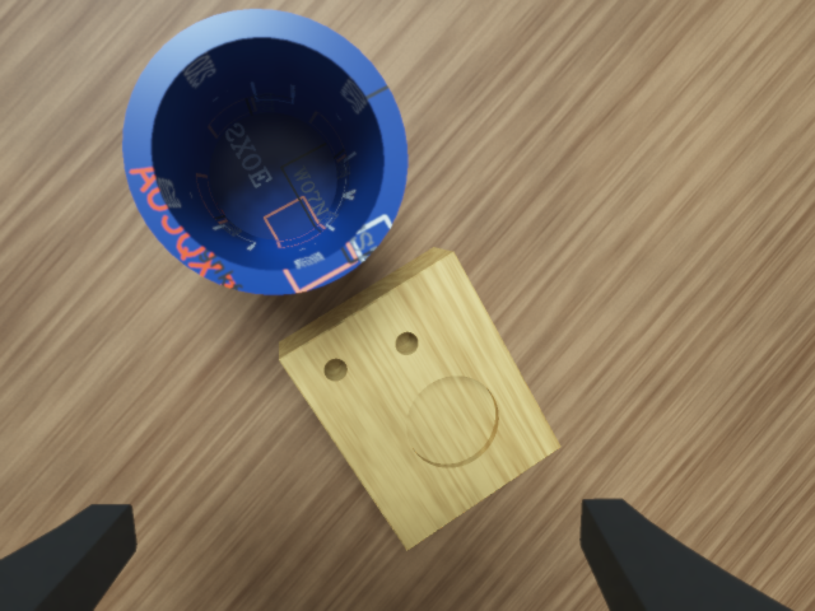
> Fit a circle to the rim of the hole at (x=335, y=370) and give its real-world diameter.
approx. 7 millimeters
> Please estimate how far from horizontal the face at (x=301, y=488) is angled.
approx. 0°
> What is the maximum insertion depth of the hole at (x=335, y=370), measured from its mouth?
approx. 12 millimeters
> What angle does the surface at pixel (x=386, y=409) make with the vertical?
approx. 90°
